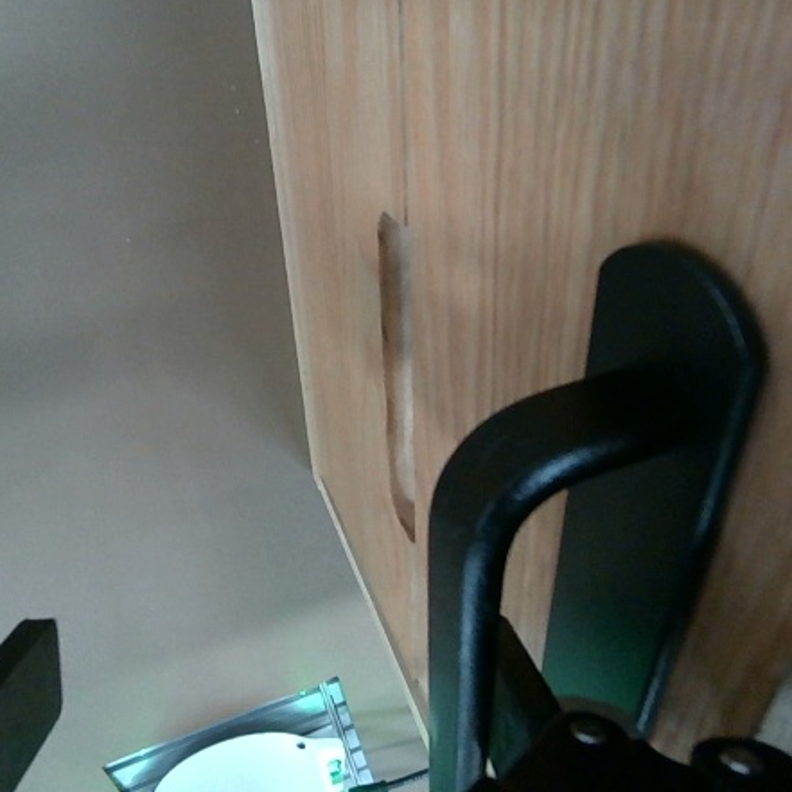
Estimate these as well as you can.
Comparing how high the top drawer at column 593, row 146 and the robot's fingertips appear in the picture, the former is higher.
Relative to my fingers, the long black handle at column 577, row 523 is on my right.
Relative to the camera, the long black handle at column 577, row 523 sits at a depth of 0.131 m.
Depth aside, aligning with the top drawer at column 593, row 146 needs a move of 0.055 m right and 0.095 m up.
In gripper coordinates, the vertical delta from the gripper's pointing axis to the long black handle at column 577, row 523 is 0.029 m up.
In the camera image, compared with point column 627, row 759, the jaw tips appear higher.
